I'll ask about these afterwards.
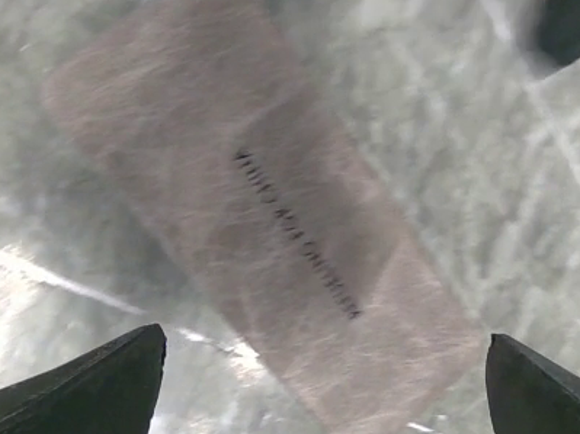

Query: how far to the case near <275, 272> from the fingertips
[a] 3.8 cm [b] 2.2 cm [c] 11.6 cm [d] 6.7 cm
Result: [a]
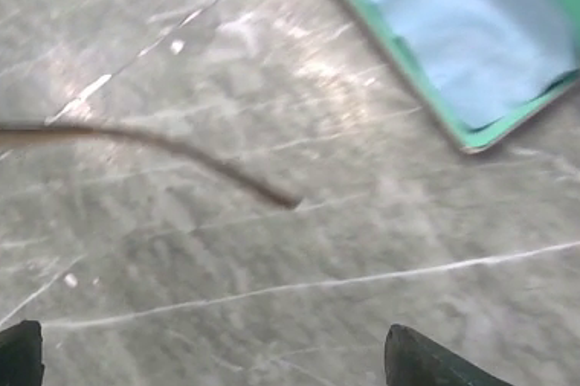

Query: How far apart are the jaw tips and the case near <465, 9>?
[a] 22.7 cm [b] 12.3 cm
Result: [a]
